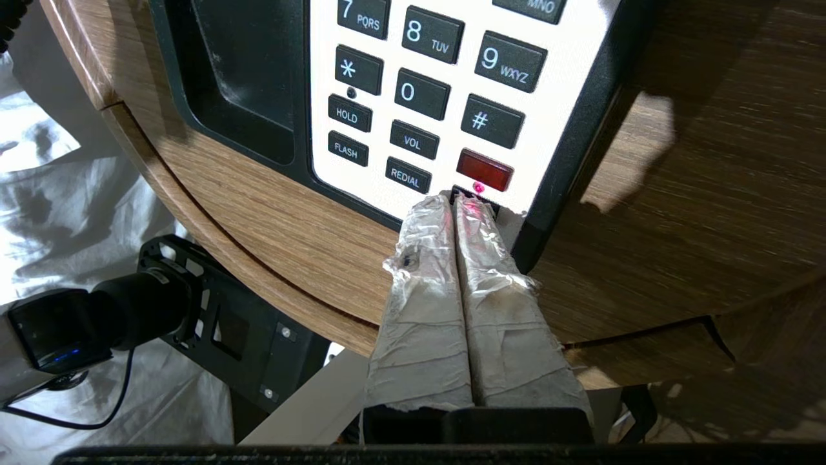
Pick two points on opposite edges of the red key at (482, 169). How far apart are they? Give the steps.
Real size ≈ 1.4 cm
Opposite edges: (459, 159), (510, 181)
Size in the image = √((510 − 459)² + (181 − 159)²) = 56 px
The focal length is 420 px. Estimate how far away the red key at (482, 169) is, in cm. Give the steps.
Depth = focal length × real size / size in the image = 420 × 1.4 / 56 = 10.5 cm
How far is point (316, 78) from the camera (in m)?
0.12
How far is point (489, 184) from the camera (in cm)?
10.8
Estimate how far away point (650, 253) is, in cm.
13.3
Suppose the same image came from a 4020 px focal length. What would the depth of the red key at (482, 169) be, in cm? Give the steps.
Depth = focal length × real size / size in the image = 4020 × 1.4 / 56 = 100.5 cm
